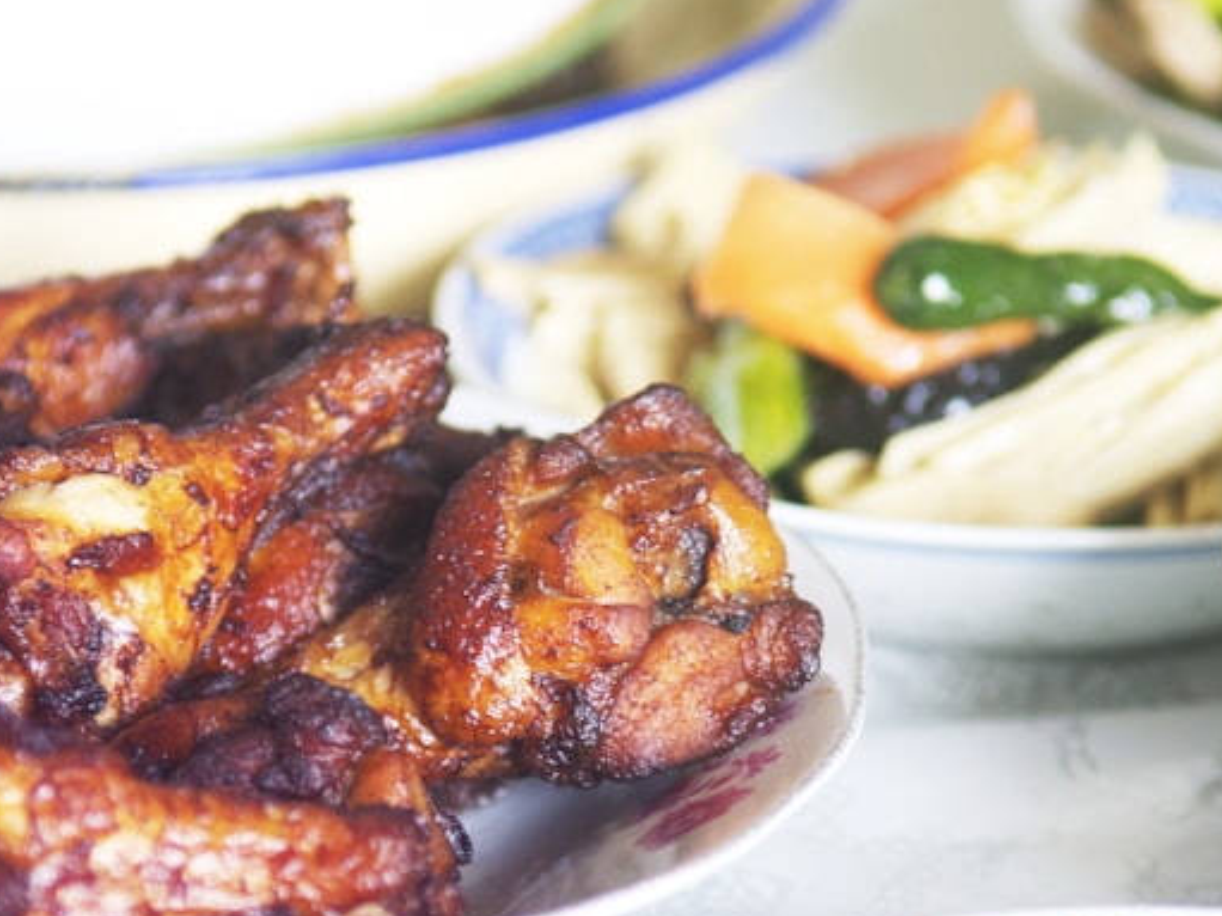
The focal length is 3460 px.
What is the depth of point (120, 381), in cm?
51.4
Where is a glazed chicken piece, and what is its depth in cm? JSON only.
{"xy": [44, 862], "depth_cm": 41.8}
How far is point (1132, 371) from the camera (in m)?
0.57
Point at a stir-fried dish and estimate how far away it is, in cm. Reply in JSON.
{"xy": [986, 326], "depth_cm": 58.1}
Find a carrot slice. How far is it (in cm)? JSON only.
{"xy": [826, 285], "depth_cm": 58.0}
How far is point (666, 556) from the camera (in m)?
0.47
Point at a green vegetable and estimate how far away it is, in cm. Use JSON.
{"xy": [1022, 285], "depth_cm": 57.9}
